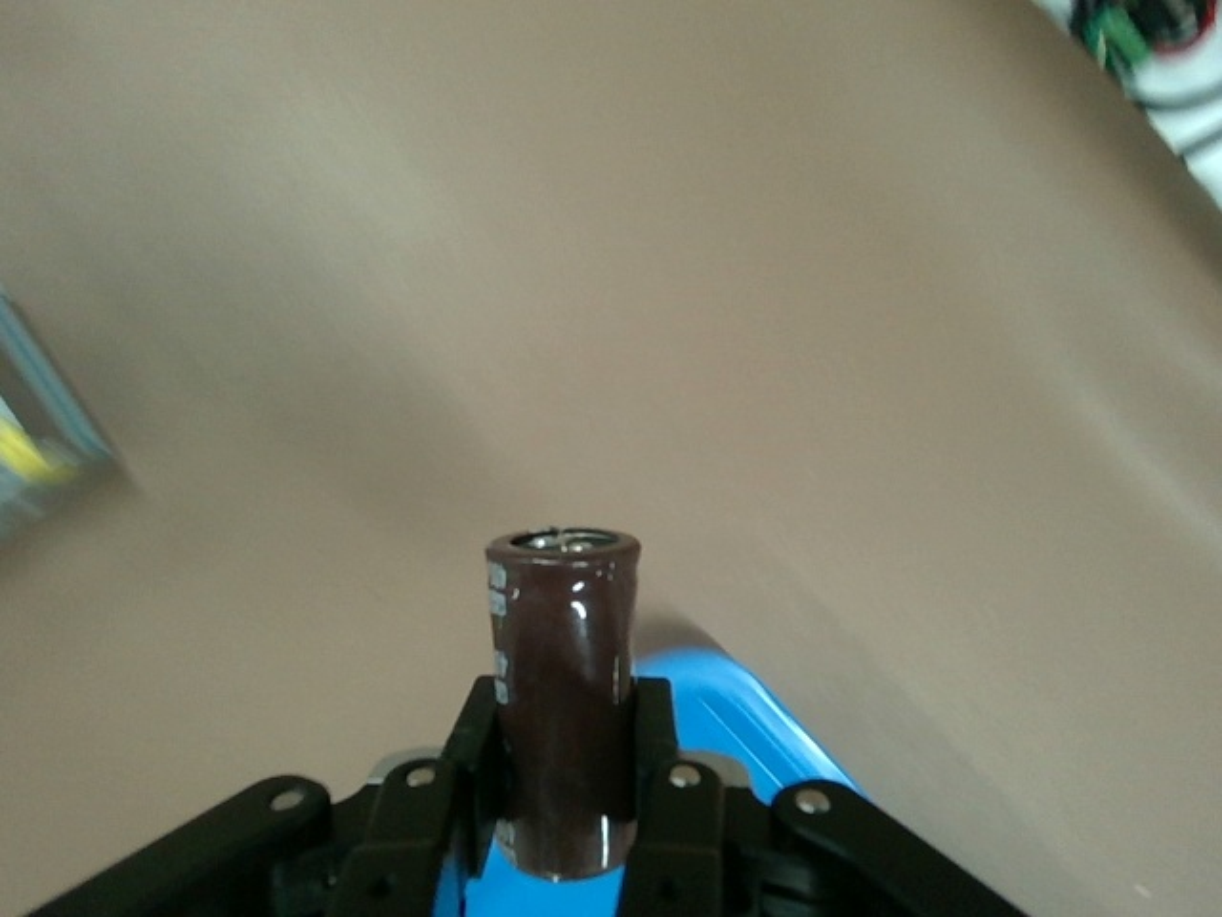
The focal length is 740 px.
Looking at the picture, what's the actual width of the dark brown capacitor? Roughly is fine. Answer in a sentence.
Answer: From the image, the width of the dark brown capacitor is estimated at 3cm.
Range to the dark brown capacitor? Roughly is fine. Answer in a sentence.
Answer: The distance from the camera to the dark brown capacitor comes out to 13cm.
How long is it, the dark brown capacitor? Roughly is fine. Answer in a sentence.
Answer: Lengthwise, the dark brown capacitor comes in at around 7cm.
